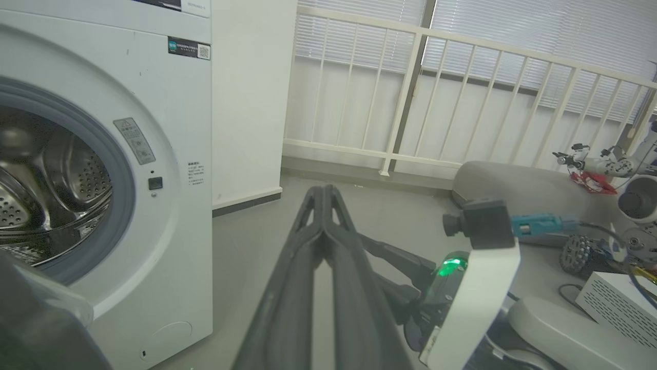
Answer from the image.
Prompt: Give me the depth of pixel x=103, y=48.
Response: 32.8 cm

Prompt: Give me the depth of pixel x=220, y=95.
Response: 104.4 cm

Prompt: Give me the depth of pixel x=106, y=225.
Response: 42.1 cm

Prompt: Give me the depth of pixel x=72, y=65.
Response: 31.3 cm

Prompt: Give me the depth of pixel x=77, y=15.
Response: 30.1 cm

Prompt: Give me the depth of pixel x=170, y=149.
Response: 43.0 cm

